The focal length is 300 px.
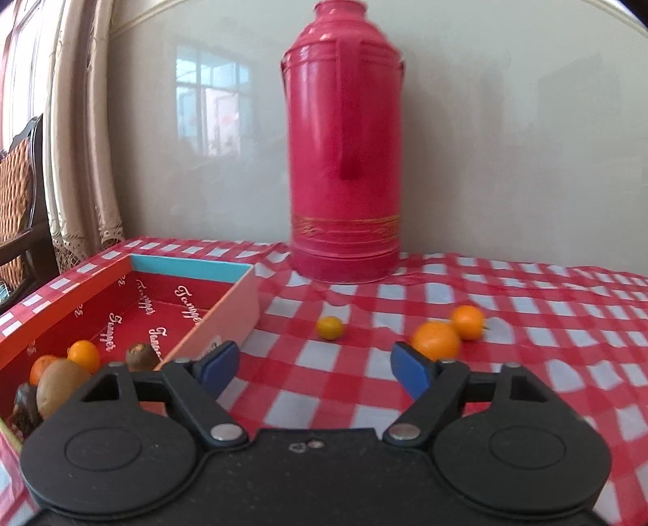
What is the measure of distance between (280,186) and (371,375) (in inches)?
14.56

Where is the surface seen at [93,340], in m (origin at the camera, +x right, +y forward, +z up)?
(-0.229, 0.242, -0.067)

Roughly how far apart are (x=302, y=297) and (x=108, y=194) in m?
0.538

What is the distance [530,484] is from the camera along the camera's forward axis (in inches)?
1.32

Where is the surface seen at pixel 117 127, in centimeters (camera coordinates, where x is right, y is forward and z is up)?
(-47.3, 53.5, 35.0)

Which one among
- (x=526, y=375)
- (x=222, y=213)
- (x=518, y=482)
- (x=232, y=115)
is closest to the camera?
(x=518, y=482)

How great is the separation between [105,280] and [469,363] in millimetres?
362

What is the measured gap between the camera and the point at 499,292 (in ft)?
1.055

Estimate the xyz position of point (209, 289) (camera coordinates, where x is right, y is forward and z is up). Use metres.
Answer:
(-0.108, 0.292, -0.014)

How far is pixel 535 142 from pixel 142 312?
1.953ft

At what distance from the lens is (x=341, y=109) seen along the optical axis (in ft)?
0.855

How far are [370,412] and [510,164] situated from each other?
419 millimetres

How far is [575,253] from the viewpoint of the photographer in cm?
38.5

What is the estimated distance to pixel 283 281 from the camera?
36.7 centimetres

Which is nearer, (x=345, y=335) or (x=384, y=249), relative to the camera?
(x=345, y=335)

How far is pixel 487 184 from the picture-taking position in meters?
0.400

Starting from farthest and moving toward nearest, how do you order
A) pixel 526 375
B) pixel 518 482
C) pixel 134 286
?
pixel 134 286, pixel 526 375, pixel 518 482

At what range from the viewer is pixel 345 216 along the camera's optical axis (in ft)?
1.085

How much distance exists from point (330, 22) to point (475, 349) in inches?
14.98

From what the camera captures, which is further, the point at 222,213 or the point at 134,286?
the point at 222,213

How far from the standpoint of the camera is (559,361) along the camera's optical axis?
0.199 metres

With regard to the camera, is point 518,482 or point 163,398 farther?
point 163,398

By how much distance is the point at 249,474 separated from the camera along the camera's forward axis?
0.045m
